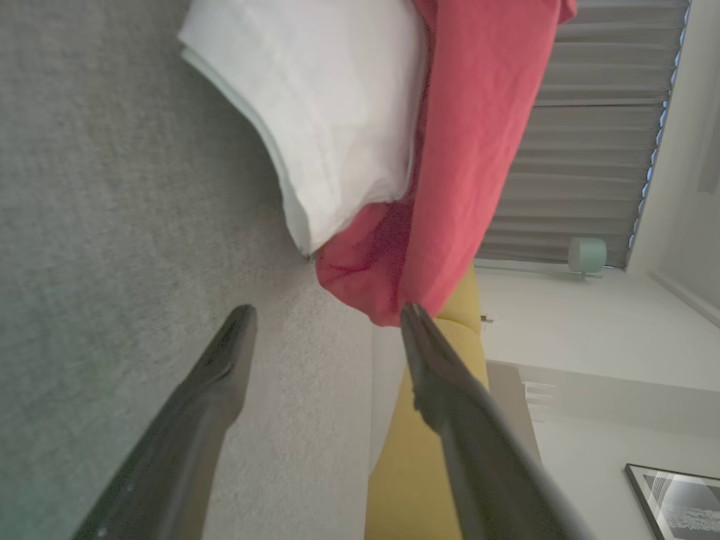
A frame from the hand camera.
How much deeper does point (716, 332) sit in the image than point (40, 246)?
A. 1.2 m
B. 0.6 m
C. 2.3 m
D. 4.5 m
C.
the depth at point (694, 326)?
A. 4.1 m
B. 2.4 m
B.
Which one's further back, point (697, 401) or point (132, 359)?
A. point (132, 359)
B. point (697, 401)
B.
